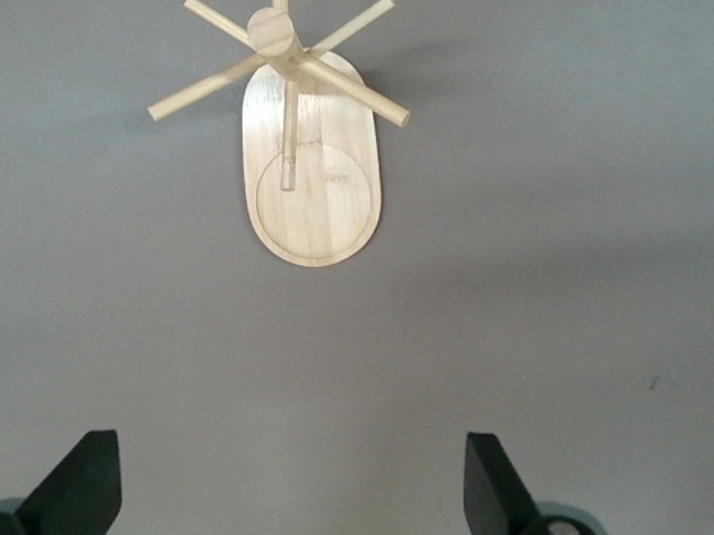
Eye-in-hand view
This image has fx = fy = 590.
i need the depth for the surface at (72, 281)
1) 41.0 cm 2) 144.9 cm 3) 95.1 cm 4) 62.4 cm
4) 62.4 cm
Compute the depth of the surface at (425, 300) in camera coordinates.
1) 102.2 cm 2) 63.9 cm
2) 63.9 cm
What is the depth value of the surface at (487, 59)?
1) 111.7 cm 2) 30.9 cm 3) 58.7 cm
3) 58.7 cm
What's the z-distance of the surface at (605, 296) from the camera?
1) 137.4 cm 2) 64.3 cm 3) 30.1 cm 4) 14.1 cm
2) 64.3 cm
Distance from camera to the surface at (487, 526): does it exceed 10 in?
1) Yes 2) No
2) No
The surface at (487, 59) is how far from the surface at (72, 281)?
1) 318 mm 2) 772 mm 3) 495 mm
3) 495 mm
